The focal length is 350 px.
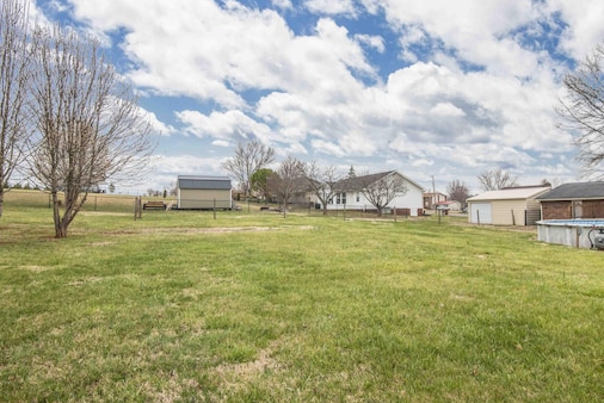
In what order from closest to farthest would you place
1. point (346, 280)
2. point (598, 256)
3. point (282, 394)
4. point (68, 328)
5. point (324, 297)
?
point (282, 394), point (68, 328), point (324, 297), point (346, 280), point (598, 256)

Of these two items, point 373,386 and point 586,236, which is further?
point 586,236

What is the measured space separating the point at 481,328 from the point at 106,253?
862cm

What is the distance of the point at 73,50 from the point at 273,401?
14.5m

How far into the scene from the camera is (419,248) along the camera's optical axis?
10004 mm

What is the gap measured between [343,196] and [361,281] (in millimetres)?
35555

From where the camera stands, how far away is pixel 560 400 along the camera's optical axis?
2.36 meters

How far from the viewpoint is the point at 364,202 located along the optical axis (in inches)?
1530

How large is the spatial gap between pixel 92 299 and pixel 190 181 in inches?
1287

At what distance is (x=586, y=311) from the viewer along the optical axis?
4073 millimetres

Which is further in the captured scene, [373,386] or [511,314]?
[511,314]

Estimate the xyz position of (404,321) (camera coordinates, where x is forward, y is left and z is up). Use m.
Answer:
(3.97, -1.20, -1.39)

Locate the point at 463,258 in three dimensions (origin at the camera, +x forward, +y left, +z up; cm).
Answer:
(832, -404, -141)

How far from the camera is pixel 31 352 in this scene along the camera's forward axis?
11.3 feet

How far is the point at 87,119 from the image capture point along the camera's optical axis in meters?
13.0

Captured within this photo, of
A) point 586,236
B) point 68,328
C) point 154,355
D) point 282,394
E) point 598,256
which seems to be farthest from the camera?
point 586,236

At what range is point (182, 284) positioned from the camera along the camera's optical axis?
19.6ft

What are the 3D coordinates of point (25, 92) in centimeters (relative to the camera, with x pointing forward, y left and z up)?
(1123, 832, 333)

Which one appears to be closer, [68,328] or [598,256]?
[68,328]

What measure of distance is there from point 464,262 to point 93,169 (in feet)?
42.3

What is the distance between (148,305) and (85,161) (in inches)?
404

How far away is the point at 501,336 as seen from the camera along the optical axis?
3.44 metres

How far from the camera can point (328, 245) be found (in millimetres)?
10696
